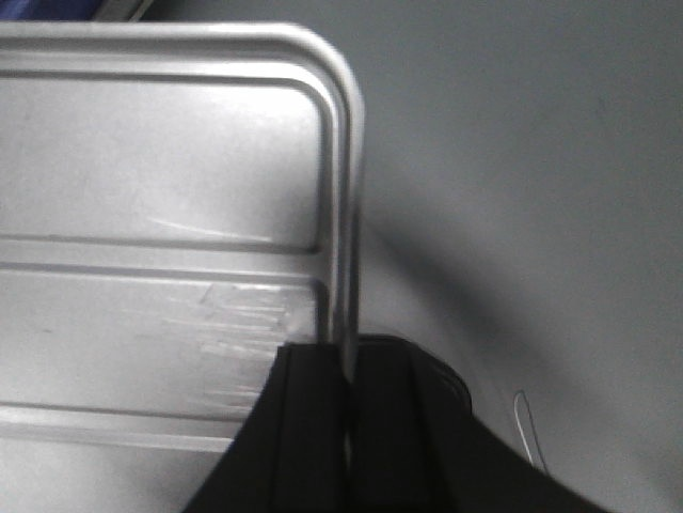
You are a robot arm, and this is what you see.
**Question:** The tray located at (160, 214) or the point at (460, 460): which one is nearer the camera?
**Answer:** The point at (460, 460).

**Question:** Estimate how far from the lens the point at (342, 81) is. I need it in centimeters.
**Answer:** Roughly 11.2 cm.

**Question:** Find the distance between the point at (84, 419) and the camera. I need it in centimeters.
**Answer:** Roughly 13.9 cm.

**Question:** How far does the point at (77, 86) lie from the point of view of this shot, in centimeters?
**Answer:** Roughly 12.2 cm.

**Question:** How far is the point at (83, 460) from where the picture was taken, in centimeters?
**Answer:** Roughly 14.2 cm.

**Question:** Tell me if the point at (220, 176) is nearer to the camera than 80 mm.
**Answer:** No.

